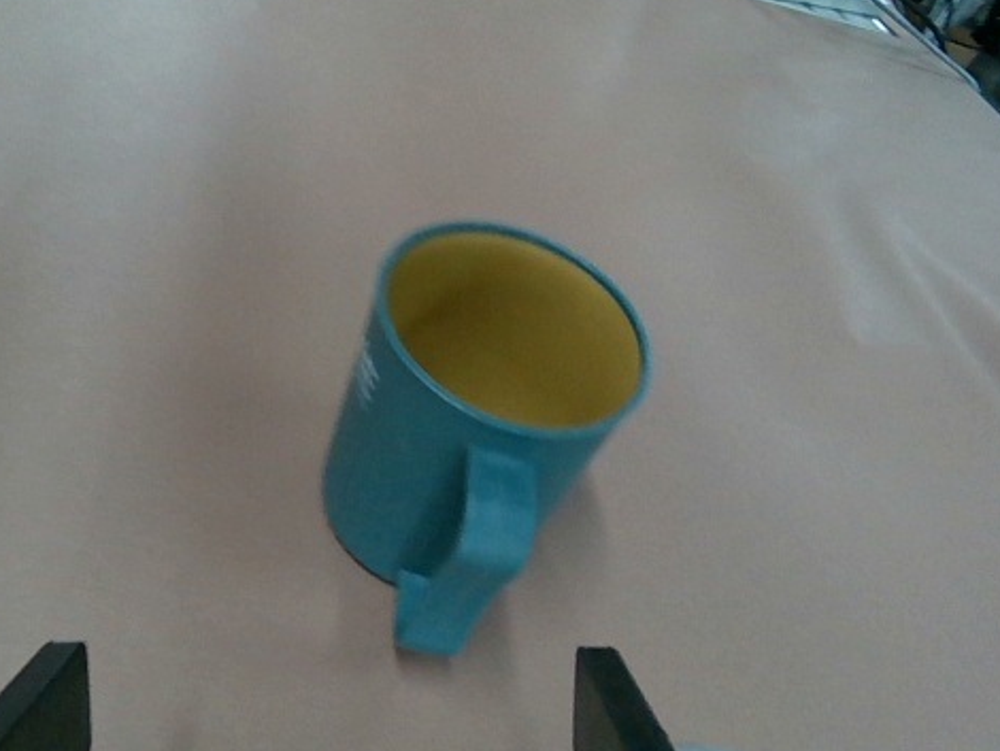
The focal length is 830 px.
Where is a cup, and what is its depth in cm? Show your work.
Location: (505, 352)
Endpoints: (353, 555), (568, 250)
Size in pixels = sqrt((568 - 353)^2 + (555 - 250)^2) = 373 px
Real size ≈ 11.8 cm
Distance = focal length * real size / size in pixels = 830 * 11.8 / 373 = 26.3 cm
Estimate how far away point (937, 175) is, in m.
0.610
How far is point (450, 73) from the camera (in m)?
0.523
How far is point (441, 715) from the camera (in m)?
0.244
